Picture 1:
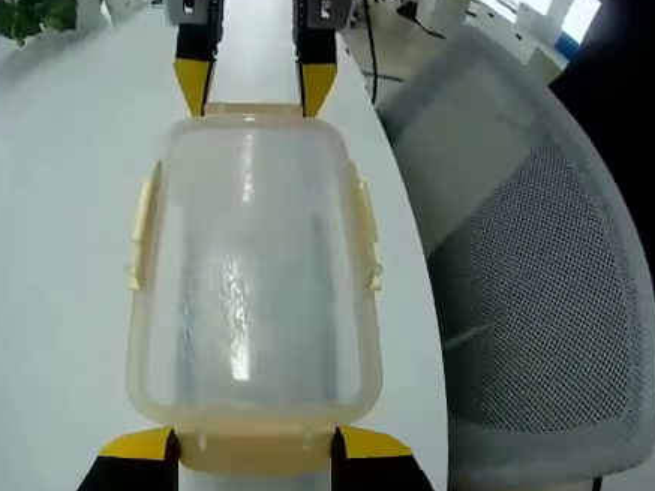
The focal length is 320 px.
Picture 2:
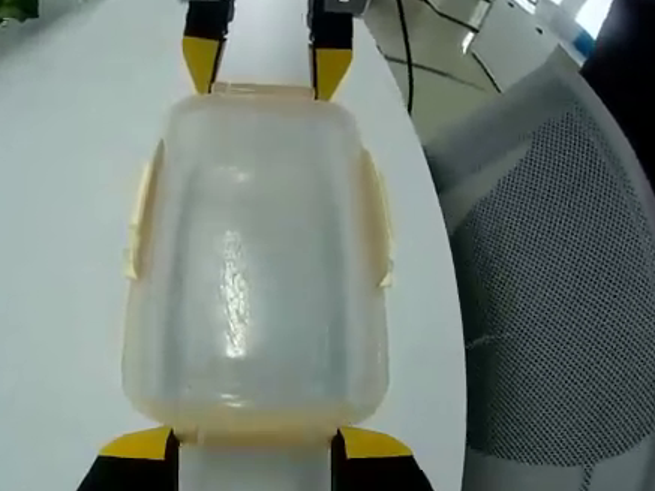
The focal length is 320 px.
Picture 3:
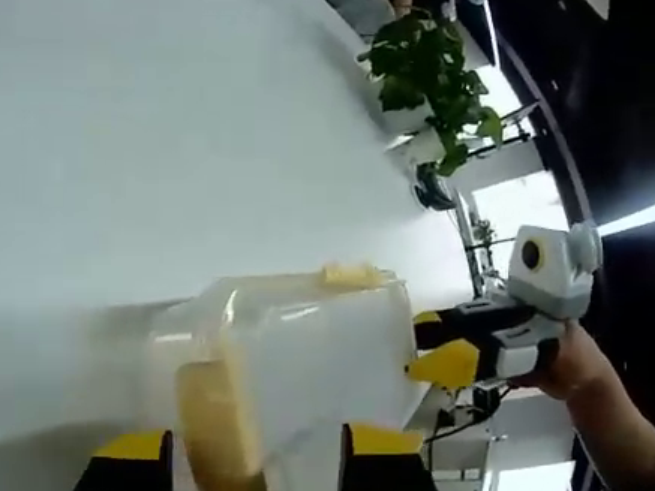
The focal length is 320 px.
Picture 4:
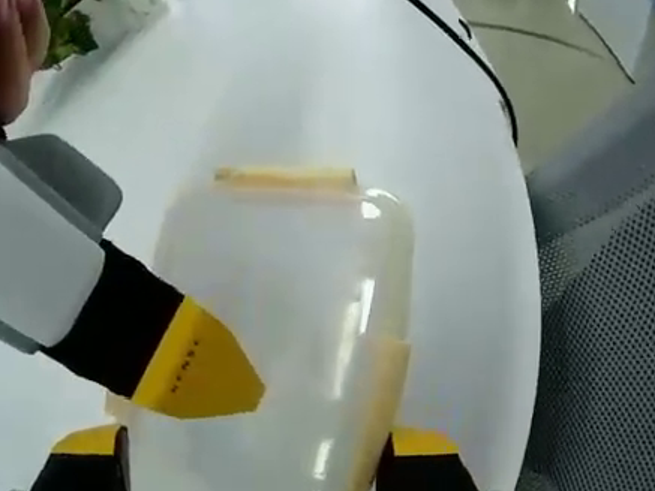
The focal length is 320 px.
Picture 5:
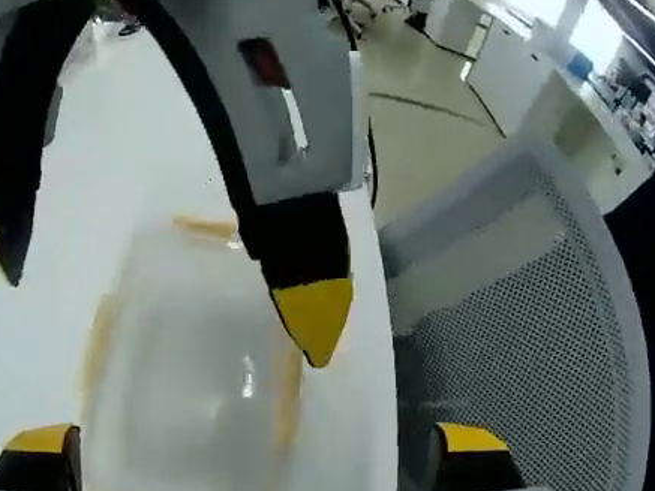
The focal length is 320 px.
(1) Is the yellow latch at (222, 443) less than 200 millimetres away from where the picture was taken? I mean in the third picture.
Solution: Yes.
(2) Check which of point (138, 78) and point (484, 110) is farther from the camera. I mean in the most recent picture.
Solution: point (484, 110)
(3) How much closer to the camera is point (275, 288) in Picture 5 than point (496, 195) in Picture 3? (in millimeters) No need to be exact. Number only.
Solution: 4853
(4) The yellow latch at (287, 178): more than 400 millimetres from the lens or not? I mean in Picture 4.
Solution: No.
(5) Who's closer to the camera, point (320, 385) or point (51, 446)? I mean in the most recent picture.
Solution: point (51, 446)
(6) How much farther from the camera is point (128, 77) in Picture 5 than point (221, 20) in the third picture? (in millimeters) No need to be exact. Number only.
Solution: 110
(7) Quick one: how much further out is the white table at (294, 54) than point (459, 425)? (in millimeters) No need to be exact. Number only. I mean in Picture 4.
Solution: 129
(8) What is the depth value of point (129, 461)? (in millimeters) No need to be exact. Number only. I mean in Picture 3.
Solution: 63
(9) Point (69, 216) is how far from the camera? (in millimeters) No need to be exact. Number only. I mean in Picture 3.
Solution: 106
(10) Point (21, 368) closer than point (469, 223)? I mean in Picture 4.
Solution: No.
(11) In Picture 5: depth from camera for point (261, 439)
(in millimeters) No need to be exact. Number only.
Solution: 190
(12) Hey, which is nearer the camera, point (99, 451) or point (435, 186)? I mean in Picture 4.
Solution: point (99, 451)
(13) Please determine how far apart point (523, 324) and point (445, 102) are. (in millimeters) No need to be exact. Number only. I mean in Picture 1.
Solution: 249
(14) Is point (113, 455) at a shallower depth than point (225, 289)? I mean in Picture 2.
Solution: Yes.
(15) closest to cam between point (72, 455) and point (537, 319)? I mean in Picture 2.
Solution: point (72, 455)
